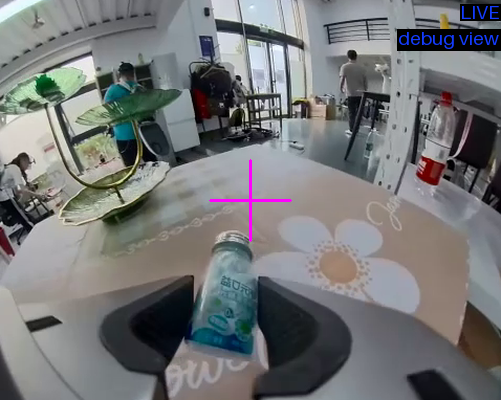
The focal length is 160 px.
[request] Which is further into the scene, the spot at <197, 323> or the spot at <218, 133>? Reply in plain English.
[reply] The spot at <218, 133> is farther.
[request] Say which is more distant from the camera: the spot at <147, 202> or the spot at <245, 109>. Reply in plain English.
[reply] The spot at <245, 109> lies farther out.
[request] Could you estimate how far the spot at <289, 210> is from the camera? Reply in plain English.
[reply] That's 0.7 feet.
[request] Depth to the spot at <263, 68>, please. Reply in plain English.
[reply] The spot at <263, 68> sits about 12.1 feet away.
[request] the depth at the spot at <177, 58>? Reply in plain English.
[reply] The spot at <177, 58> sits about 7.1 feet away.
